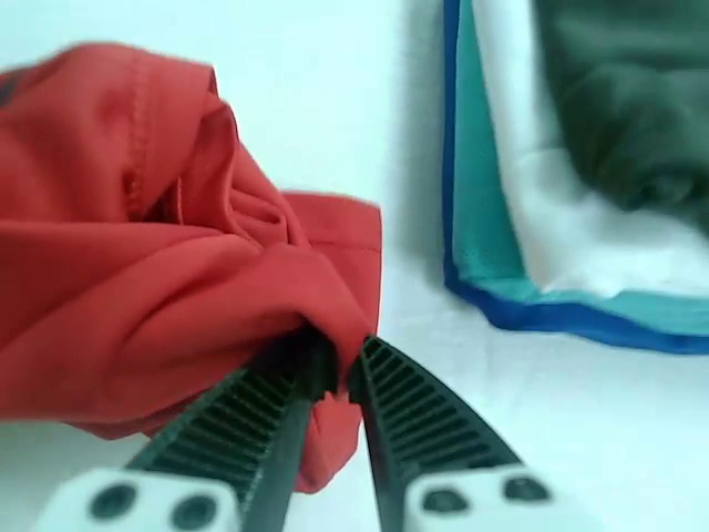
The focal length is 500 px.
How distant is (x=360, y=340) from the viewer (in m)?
0.127

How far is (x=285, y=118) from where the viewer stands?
0.187 m

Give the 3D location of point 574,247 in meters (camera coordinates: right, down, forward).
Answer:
(0.050, -0.004, 0.121)

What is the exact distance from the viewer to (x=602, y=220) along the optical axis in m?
0.122

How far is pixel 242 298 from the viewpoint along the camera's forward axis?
0.384ft

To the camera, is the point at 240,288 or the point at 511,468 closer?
the point at 511,468

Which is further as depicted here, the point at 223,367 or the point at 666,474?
the point at 666,474

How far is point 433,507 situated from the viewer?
72mm

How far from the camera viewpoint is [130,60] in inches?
4.96

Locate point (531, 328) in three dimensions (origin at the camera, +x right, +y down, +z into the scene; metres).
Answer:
(0.053, 0.020, 0.159)

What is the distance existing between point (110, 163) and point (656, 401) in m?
0.194

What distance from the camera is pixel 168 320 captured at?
0.114m

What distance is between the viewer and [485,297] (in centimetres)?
16.1

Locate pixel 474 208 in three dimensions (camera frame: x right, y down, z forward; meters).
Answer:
(0.033, -0.017, 0.149)

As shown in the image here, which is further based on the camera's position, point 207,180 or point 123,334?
point 207,180

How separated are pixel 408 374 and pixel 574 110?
0.257 ft

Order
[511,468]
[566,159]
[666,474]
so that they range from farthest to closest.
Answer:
[666,474], [566,159], [511,468]

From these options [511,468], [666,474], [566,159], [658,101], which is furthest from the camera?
[666,474]

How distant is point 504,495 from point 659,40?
0.369 feet

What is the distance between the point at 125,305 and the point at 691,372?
0.191 meters

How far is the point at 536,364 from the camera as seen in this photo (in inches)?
7.12

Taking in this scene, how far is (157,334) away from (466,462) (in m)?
0.073

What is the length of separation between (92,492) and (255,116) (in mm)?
145
